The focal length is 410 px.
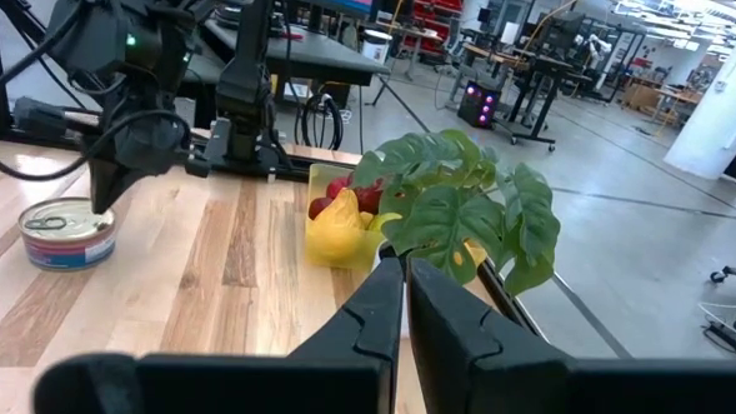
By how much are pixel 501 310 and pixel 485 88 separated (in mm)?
4660

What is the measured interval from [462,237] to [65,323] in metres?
0.368

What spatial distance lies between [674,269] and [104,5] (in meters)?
3.564

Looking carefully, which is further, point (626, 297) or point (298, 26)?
point (626, 297)

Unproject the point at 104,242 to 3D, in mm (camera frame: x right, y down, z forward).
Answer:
(-288, 38, 440)

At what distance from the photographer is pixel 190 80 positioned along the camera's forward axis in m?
0.909

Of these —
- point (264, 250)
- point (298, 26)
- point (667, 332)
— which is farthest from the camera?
point (667, 332)

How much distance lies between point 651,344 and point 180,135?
243.8cm

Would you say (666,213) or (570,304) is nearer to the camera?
(570,304)

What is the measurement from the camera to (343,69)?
3.667 ft

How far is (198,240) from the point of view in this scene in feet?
1.708

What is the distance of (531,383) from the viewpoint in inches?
1.66

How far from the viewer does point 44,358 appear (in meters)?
0.337

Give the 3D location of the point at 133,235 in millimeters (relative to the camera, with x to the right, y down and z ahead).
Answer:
(-289, 35, 496)

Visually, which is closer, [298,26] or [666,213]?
[298,26]

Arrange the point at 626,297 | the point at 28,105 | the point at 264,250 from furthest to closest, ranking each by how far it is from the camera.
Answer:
1. the point at 626,297
2. the point at 264,250
3. the point at 28,105

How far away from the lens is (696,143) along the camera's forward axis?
16.521 ft

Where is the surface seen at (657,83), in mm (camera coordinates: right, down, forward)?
(4087, -1745, 5693)

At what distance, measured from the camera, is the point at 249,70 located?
617 mm

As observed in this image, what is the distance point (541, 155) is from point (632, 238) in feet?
5.122

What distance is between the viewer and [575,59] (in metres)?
4.592

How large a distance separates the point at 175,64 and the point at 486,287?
0.485m

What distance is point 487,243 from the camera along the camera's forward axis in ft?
1.104
